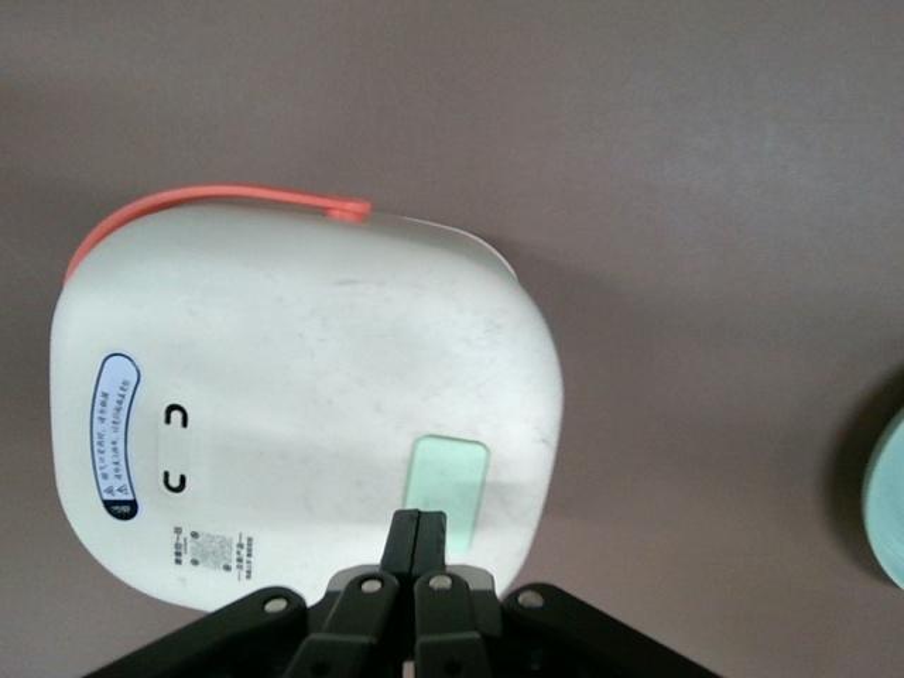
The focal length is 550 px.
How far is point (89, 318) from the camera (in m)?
0.179
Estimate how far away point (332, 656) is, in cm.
8.0
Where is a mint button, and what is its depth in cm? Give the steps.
Position in the image: (445, 488)
Opposite edges: (406, 487), (481, 501)
Size in pixels = √((481 − 406)² + (501 − 487)²) = 76 px
True size ≈ 2.7 cm
Depth = focal length × true size ÷ size in pixels = 550 × 2.7 ÷ 76 = 19.5 cm
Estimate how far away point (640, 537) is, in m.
0.396
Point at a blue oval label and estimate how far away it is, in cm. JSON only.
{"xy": [117, 434], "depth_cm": 18.8}
